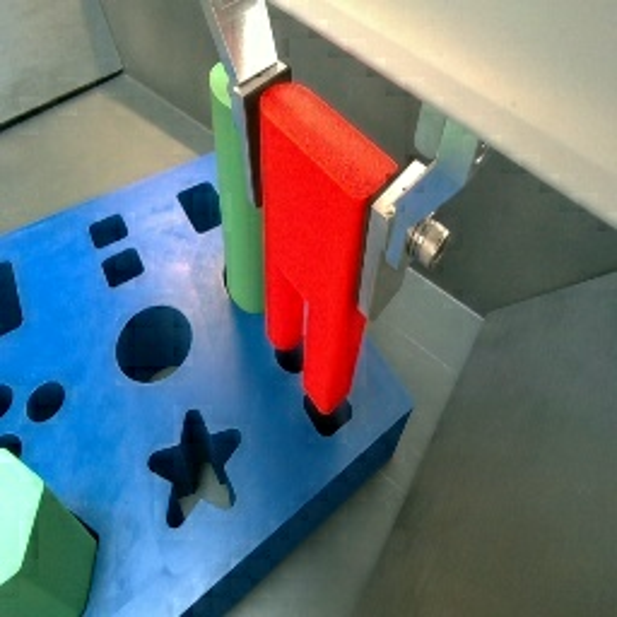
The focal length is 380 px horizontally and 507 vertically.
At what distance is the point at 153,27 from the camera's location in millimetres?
426

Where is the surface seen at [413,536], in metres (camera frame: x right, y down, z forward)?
(0.061, 0.093, 0.204)

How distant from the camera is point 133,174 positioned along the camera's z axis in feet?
1.251

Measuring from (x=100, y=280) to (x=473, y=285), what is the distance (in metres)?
0.280

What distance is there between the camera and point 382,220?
10.0 centimetres

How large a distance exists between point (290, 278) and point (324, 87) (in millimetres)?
230

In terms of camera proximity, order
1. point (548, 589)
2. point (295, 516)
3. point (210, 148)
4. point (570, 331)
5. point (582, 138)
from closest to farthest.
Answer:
point (582, 138) → point (548, 589) → point (295, 516) → point (570, 331) → point (210, 148)

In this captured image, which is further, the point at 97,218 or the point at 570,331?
the point at 97,218

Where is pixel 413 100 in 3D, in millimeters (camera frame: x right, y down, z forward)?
(86, -120, 287)

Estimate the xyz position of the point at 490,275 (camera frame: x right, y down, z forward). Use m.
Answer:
(0.151, -0.020, 0.298)

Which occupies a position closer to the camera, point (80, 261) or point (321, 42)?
point (80, 261)

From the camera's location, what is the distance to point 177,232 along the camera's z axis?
0.268 meters

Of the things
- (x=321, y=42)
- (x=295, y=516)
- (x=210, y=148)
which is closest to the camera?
(x=295, y=516)

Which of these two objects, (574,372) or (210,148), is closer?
(574,372)

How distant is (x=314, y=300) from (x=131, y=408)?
0.119 m

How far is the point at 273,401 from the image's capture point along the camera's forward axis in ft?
0.674

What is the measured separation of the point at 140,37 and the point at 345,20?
454mm

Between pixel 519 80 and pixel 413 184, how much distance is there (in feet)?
0.115

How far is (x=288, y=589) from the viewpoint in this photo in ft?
0.669

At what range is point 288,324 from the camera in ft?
0.601

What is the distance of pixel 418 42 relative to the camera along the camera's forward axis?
0.075 meters

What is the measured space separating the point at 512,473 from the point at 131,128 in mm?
436

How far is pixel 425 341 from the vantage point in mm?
296
